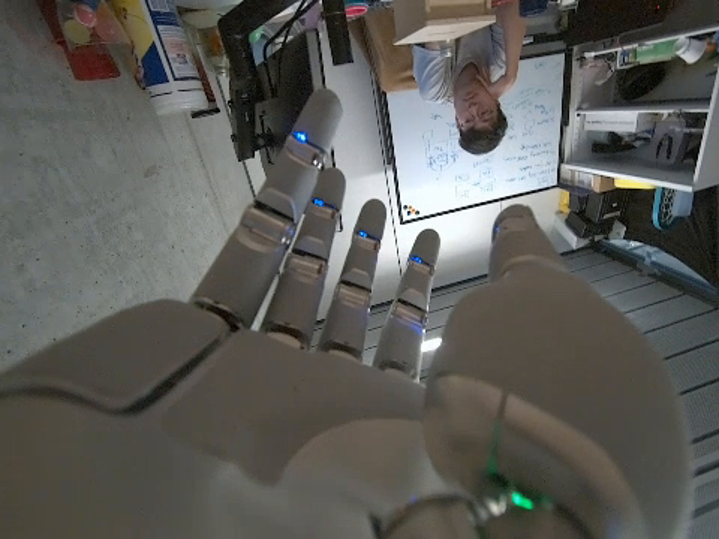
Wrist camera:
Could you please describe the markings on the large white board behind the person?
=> It is covered with handwritten notes and sketched diagrams.
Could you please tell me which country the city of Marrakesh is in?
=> Morocco
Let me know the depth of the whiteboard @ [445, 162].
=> 2.07 meters
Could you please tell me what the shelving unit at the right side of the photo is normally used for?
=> It is normally used for storing and organising items.
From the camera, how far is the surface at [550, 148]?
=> 2.12 meters
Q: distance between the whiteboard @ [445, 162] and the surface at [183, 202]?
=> 1.49 meters
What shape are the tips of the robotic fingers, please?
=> Rounded
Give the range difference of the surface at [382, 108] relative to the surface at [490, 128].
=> 0.63 meters
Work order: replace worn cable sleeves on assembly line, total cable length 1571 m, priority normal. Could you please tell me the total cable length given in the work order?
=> 1571 m
